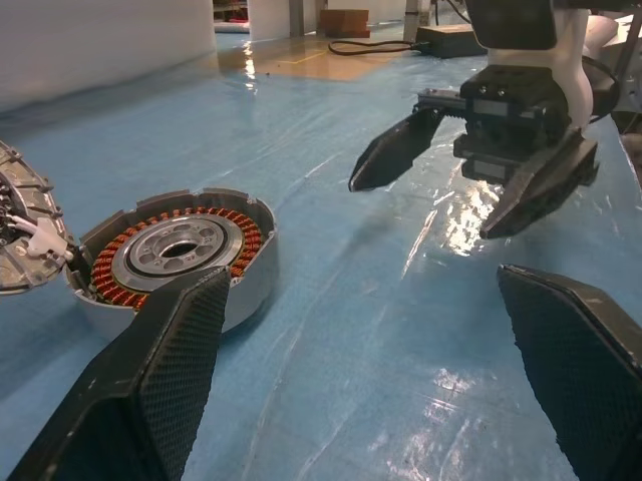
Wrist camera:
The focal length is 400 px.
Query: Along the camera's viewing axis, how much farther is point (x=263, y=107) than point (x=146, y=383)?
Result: around 0.452 metres
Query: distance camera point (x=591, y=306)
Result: around 0.071 metres
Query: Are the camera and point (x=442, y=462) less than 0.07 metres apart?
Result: no
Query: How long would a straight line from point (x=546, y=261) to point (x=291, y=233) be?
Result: around 0.152 metres
